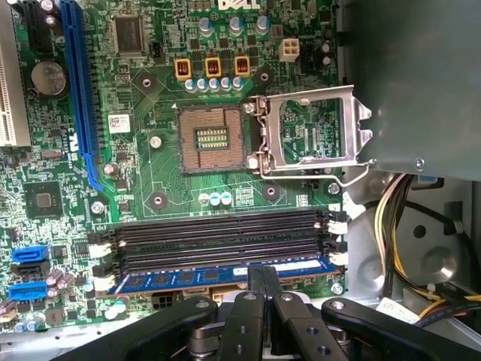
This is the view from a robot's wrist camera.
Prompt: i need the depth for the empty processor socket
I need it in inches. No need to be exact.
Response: 8

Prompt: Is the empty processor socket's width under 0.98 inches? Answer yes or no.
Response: No.

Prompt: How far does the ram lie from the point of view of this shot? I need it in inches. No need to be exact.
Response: 7

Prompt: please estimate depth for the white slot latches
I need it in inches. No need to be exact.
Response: 8

